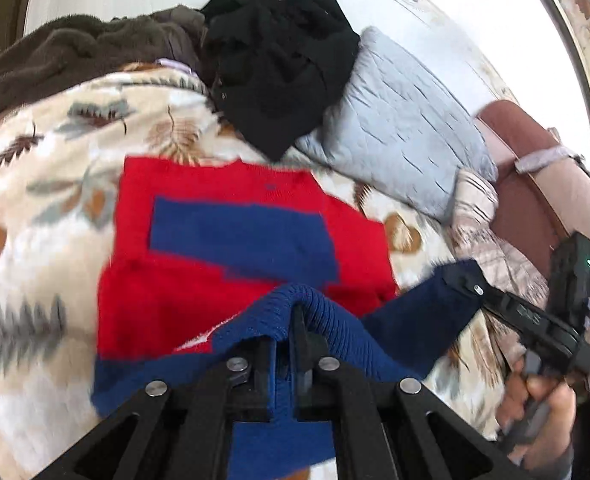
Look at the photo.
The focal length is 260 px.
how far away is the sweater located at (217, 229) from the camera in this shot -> Roughly 28.3 centimetres.
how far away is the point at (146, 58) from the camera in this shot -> Roughly 40.7 centimetres.
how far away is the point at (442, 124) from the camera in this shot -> Roughly 56.9 centimetres.
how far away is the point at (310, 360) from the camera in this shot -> Roughly 8.0 centimetres.
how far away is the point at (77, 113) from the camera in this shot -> Roughly 29.6 centimetres.
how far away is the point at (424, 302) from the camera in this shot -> Roughly 21.2 centimetres.
